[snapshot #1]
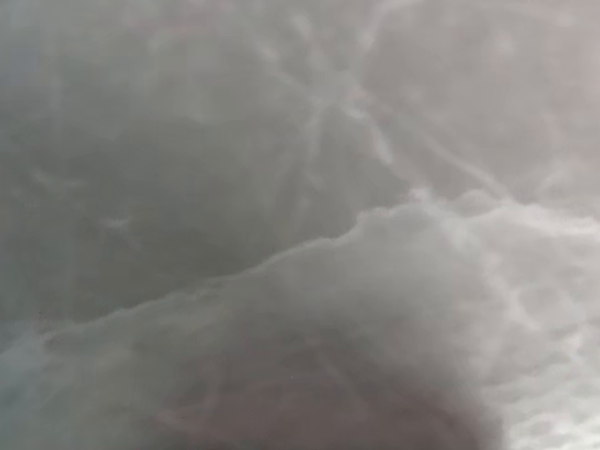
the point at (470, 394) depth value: 4.0 inches
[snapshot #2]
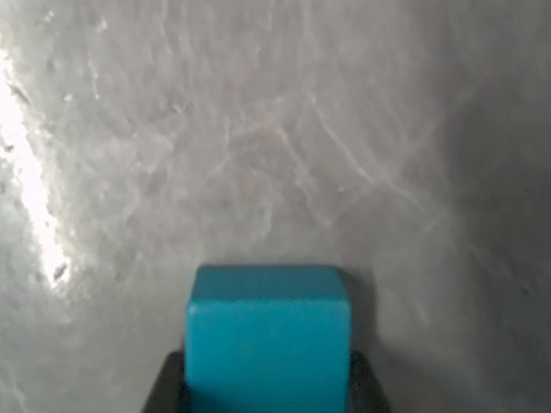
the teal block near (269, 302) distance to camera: 3.2 inches
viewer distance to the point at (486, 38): 3.4 inches
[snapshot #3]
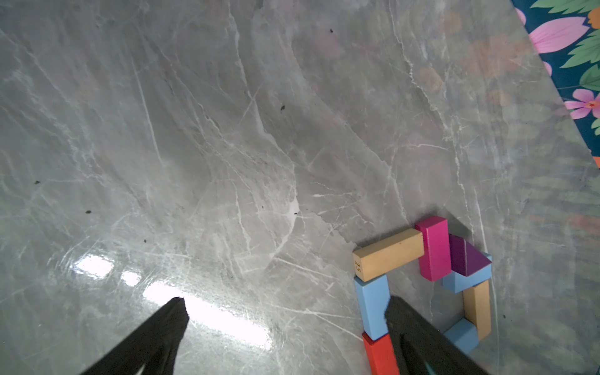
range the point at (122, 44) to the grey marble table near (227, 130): 3.2 inches
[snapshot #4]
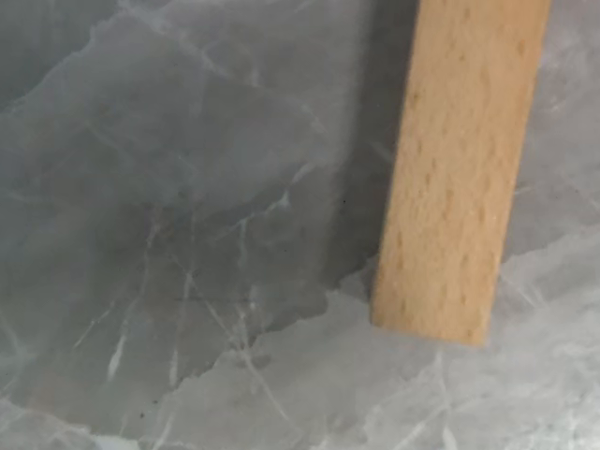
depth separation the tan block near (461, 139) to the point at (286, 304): 1.1 inches
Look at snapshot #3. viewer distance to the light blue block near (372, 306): 8.1 inches
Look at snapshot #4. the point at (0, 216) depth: 6.4 inches
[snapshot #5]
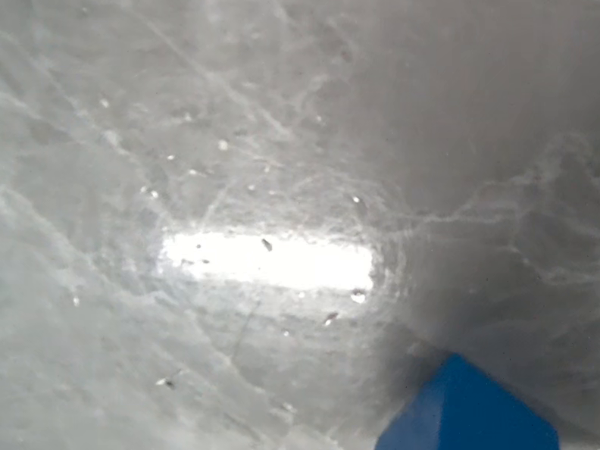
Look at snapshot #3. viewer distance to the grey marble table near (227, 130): 6.3 inches
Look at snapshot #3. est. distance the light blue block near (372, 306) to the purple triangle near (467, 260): 4.5 inches
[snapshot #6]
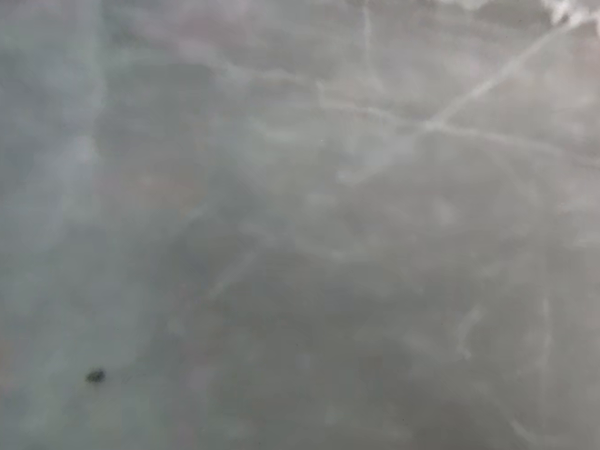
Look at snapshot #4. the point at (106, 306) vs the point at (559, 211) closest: The point at (559, 211)
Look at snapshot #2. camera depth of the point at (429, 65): 3.4 inches
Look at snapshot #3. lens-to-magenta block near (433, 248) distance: 8.8 inches
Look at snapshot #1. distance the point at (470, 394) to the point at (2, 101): 3.4 inches
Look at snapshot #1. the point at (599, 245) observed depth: 3.9 inches
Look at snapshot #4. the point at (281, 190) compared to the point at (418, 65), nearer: The point at (418, 65)
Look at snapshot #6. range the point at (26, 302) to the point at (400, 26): 2.8 inches
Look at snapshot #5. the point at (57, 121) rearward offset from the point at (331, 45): 0.8 inches
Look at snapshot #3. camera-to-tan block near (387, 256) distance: 8.1 inches
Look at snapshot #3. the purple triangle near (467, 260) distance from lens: 8.7 inches
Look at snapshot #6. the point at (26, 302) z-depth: 4.6 inches
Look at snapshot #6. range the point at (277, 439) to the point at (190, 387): 0.6 inches
